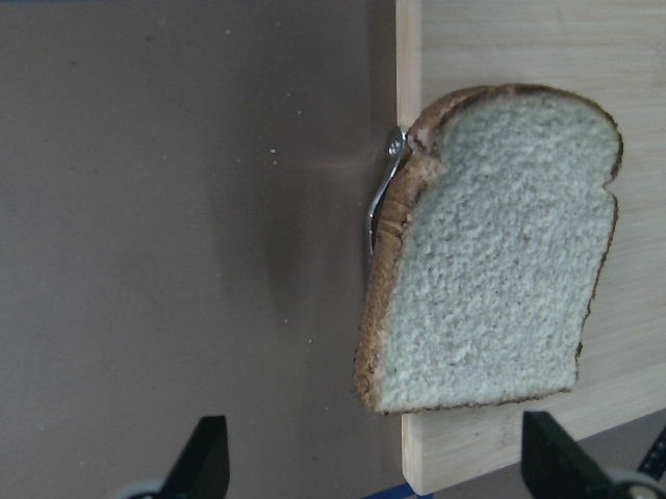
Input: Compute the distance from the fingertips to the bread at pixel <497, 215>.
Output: 92 mm away.
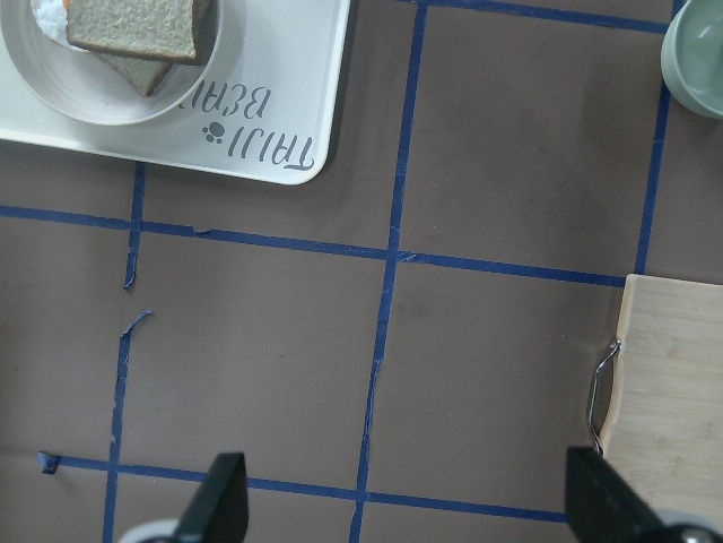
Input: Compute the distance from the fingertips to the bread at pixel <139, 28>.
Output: 435 mm away.
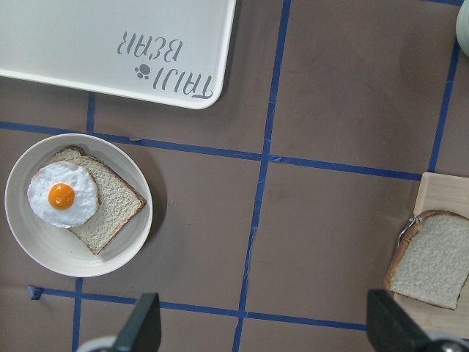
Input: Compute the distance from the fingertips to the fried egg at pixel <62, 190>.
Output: 377 mm away.
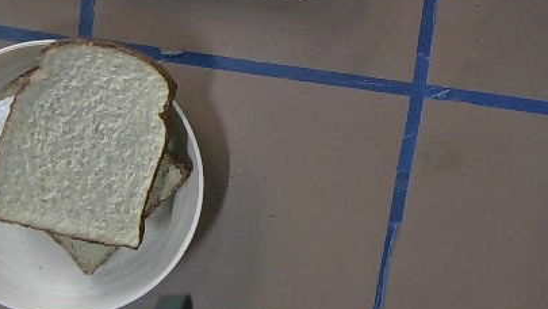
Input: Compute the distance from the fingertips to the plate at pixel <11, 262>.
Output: 401 mm away.
